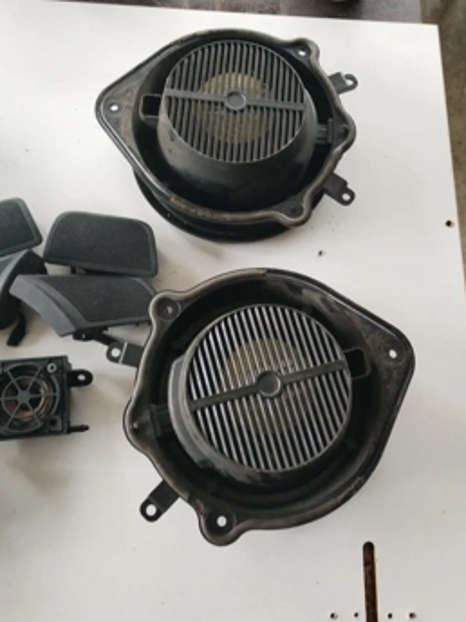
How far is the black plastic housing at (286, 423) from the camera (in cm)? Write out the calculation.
Endpoints: (126, 407), (400, 407)
Physical size ≈ 22.0 cm
Apparent size = 400 − 126 = 274 px
Focal length ≈ 540 px
Depth = focal length × physical size ÷ apparent size = 540 × 22.0 ÷ 274 = 43.4 cm
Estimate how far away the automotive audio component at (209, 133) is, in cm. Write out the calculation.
Endpoints: (99, 123), (355, 125)
Physical size ≈ 23.6 cm
Apparent size = √((355 − 99)² + (125 − 123)²) = 256 px
Depth = focal length × physical size ÷ apparent size = 540 × 23.6 ÷ 256 = 49.8 cm
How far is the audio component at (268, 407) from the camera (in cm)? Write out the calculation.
Endpoints: (125, 407), (400, 407)
Physical size ≈ 22.1 cm
Apparent size = 400 − 125 = 275 px
Depth = focal length × physical size ÷ apparent size = 540 × 22.1 ÷ 275 = 43.4 cm
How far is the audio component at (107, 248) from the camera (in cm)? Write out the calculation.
Endpoints: (47, 237), (156, 251)
Physical size ≈ 9.9 cm
Apparent size = √((156 − 47)² + (251 − 237)²) = 110 px
Depth = focal length × physical size ÷ apparent size = 540 × 9.9 ÷ 110 = 48.6 cm
